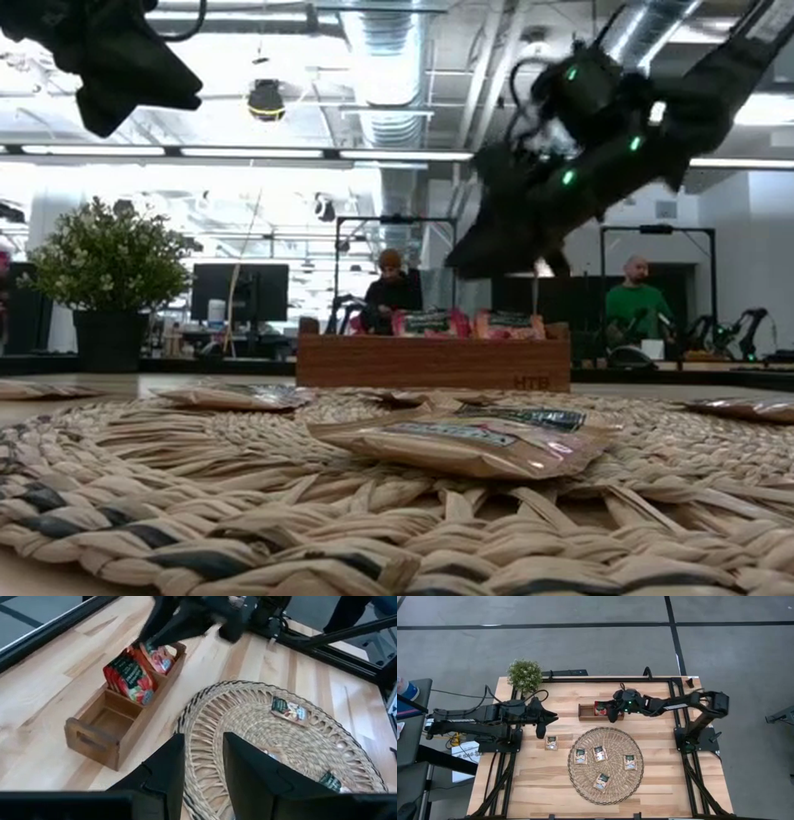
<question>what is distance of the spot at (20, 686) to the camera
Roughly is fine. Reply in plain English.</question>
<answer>Roughly 35 cm.</answer>
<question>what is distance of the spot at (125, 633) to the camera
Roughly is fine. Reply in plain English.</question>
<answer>Roughly 52 cm.</answer>
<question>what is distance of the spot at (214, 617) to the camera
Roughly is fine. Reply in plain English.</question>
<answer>Roughly 32 cm.</answer>
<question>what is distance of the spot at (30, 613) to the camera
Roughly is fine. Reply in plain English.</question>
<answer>Roughly 166 cm.</answer>
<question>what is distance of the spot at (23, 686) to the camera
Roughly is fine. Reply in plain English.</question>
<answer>Roughly 36 cm.</answer>
